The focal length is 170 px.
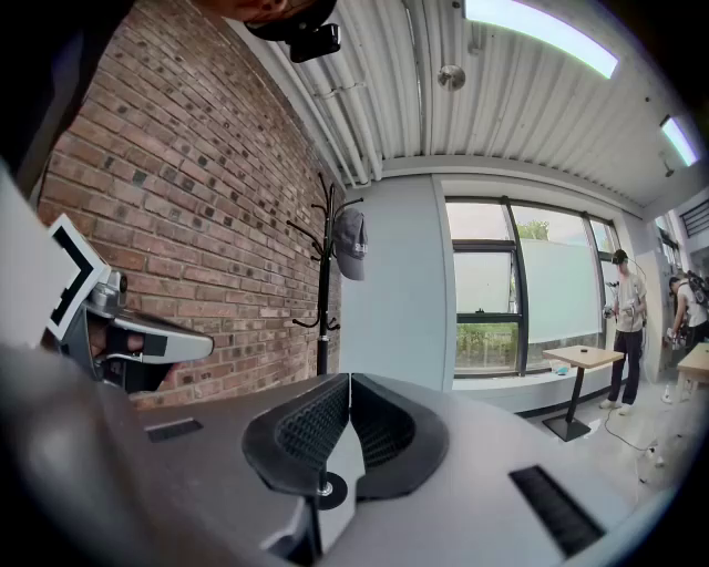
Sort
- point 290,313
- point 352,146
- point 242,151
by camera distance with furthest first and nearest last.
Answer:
point 352,146 > point 290,313 > point 242,151

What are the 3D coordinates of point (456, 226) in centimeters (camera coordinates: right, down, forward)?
(134.3, -76.4, 190.0)

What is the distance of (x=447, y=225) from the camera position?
1.613 m

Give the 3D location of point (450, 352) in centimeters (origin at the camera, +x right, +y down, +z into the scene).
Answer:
(94.8, 65.3, 143.8)

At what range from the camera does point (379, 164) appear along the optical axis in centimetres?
150.3

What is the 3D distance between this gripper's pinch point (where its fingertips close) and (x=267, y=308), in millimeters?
820

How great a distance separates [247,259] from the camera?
26.81 inches

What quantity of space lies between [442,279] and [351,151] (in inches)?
59.06

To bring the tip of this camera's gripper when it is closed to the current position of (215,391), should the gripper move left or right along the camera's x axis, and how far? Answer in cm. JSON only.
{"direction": "left", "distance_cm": 52.8}

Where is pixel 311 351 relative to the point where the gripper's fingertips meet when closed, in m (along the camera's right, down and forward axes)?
(-0.305, 0.451, 1.108)

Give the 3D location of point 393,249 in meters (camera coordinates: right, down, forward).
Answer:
(0.437, -0.383, 1.740)

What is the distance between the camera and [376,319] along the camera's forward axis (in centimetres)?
169.0

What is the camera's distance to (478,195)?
1.826 meters

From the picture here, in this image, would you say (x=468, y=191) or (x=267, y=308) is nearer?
(x=267, y=308)

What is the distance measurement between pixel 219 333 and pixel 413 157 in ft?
8.075

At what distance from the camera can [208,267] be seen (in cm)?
50.6

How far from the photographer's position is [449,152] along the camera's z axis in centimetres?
154.2

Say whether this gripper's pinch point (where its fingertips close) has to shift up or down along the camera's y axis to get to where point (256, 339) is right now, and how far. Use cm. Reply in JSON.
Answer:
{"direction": "down", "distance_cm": 20.4}

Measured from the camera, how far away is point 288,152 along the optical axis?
0.895 meters

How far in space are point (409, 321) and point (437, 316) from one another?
0.914 ft

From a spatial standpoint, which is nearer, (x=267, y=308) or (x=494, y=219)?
(x=267, y=308)

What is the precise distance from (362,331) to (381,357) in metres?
0.325

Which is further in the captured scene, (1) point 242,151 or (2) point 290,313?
(2) point 290,313

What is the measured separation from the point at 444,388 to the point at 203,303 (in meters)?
1.955

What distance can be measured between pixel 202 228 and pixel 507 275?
2747mm

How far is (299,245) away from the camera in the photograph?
107.6 centimetres

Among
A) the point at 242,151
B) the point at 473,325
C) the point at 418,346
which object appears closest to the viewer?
the point at 242,151
